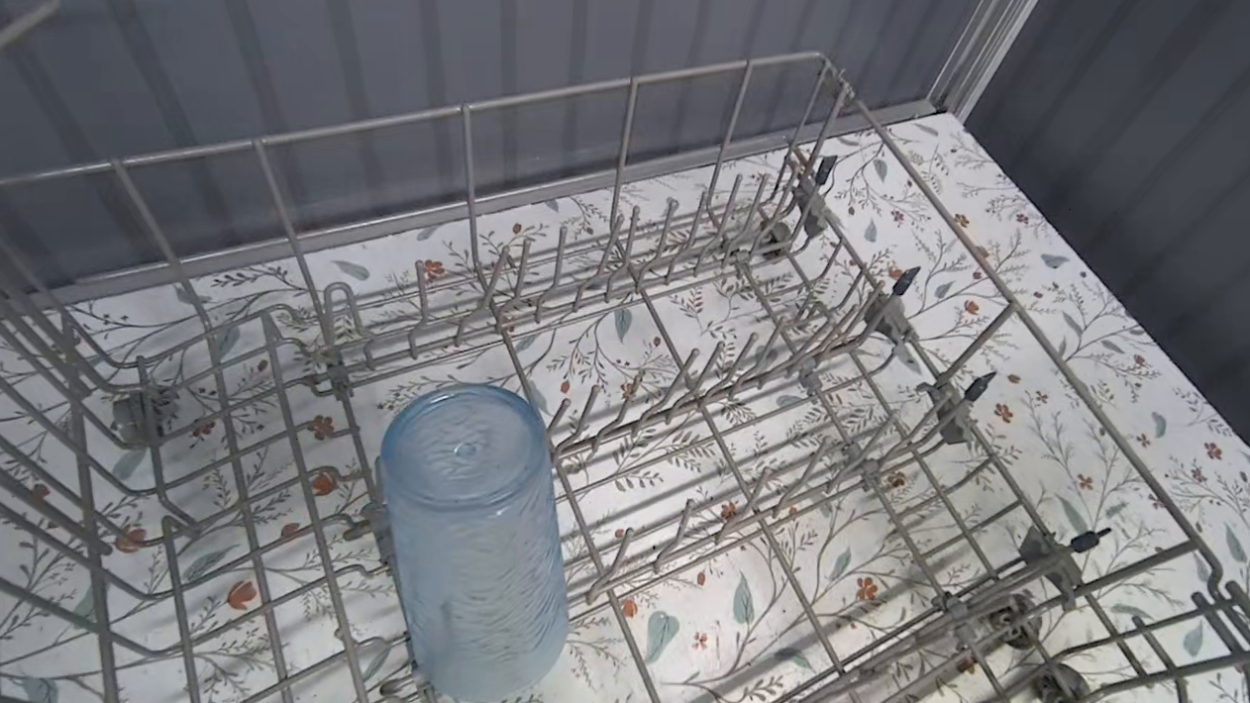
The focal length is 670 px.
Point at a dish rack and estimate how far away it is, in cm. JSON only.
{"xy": [796, 506], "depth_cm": 48.4}
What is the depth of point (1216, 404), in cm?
65.0
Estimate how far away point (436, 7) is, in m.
0.456
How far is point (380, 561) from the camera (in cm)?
41.1
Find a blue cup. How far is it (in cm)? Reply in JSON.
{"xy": [467, 452], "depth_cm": 26.7}
